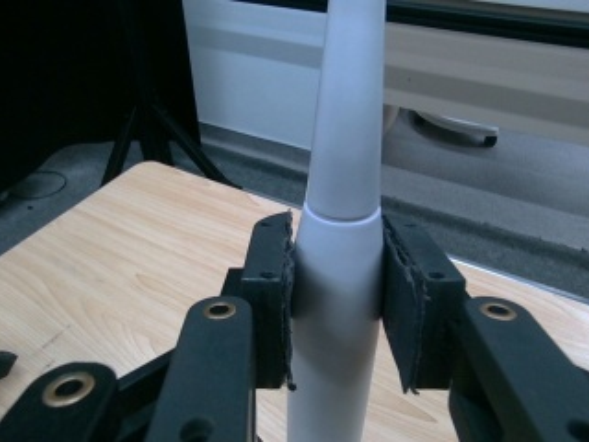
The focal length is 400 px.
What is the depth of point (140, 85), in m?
1.331
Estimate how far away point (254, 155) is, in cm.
171.4
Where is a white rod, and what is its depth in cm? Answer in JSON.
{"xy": [335, 299], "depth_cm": 9.0}
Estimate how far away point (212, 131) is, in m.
1.741
